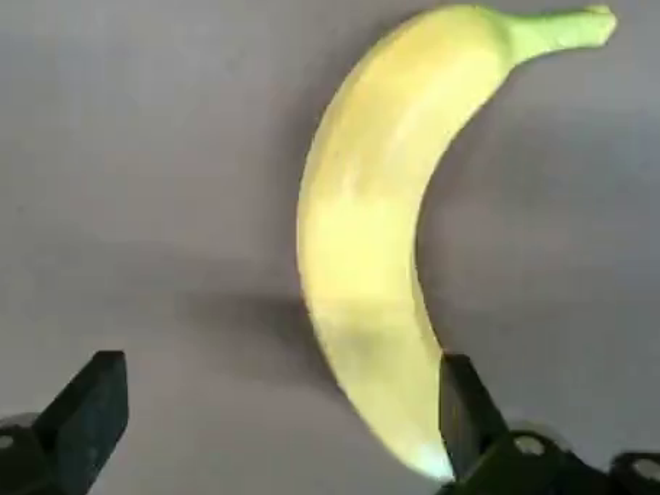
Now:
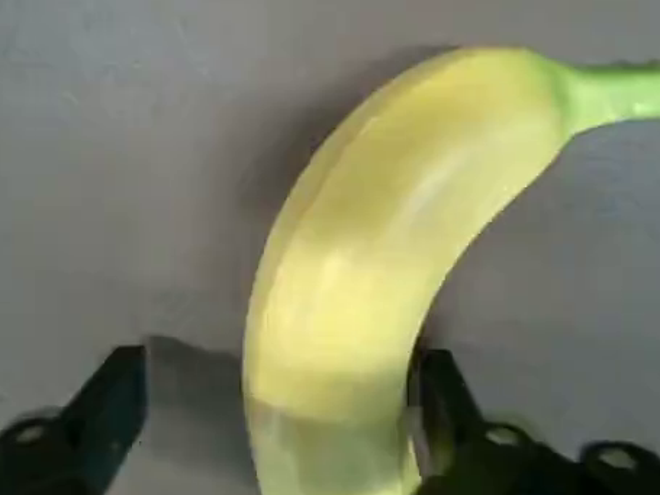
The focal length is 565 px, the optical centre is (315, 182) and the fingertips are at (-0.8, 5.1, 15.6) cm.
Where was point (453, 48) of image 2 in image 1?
[417, 12]
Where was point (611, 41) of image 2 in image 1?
out of view
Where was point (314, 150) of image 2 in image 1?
[324, 109]
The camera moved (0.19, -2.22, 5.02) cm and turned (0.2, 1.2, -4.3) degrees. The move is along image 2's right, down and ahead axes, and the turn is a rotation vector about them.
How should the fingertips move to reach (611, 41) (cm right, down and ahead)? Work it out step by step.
In image 1: out of view, so can't triangulate
Estimated depth ≈ 14.1 cm
Right of the camera = (x − centre x) × depth / focal length = (611 − 315) × 14.1 / 565 = 7.4 cm
Down from the camera = (y − centre y) × depth / focal length = (41 − 182) × 14.1 / 565 = -3.5 cm
From the fingertips = (right, down, depth) − fingertips = (7.4, -3.5, 14.1) − (-0.8, 5.1, 15.6) = (8.2, -8.6, -1.5) cm
Between the fingers? no
